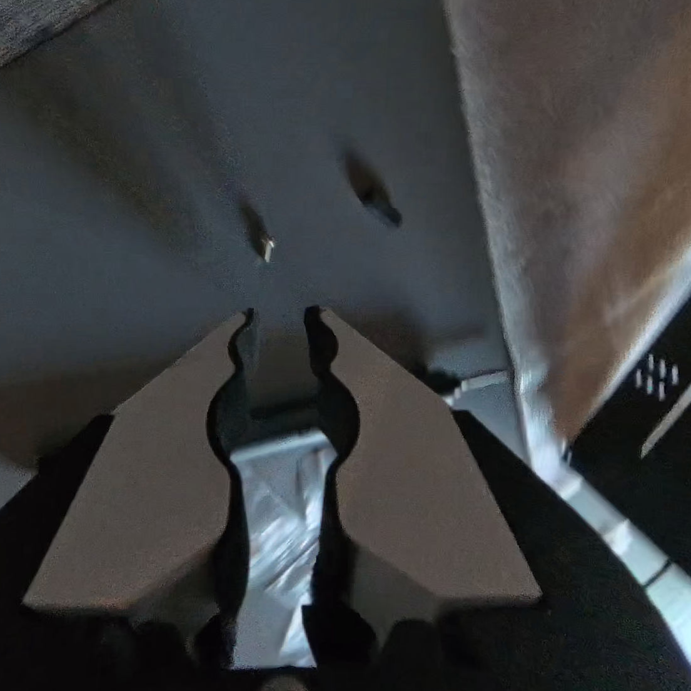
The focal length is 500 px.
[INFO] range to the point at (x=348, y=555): 3 inches
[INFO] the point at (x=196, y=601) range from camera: 3 inches
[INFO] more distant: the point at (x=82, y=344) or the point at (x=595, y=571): the point at (x=82, y=344)
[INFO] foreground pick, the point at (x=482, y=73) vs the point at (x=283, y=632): the point at (x=482, y=73)
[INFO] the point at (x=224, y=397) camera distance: 4 inches
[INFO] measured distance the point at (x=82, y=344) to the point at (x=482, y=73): 6 inches
